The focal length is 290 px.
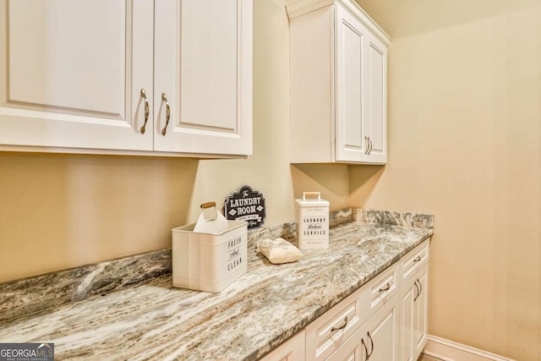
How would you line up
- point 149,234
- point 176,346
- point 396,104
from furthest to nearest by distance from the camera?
point 396,104
point 149,234
point 176,346

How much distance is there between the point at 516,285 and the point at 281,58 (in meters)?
2.00

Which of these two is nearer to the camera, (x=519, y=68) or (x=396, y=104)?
(x=519, y=68)

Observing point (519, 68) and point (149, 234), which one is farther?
point (519, 68)

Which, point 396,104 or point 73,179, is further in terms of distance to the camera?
point 396,104

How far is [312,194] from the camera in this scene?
179cm

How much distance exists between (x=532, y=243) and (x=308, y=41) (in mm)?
1796

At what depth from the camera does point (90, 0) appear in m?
0.68

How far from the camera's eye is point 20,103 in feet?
1.91

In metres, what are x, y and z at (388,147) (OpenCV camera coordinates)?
(0.91, -0.25, 2.20)

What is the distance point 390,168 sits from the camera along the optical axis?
2199 mm

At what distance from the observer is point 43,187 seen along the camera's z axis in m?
0.87

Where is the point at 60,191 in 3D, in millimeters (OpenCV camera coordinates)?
(-658, 34, 899)

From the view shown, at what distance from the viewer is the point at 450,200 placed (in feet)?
6.44

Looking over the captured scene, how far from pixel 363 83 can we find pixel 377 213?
3.28ft

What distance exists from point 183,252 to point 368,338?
864mm

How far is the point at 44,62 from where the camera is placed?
61 centimetres

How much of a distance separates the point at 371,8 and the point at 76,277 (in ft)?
8.42

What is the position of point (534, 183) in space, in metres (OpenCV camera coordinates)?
(1.56, 0.02, 1.70)

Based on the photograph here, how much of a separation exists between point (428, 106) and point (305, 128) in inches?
38.6

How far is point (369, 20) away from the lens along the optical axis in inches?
72.6

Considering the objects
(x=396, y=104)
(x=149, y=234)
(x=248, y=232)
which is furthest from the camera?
(x=396, y=104)

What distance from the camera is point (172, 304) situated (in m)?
0.91
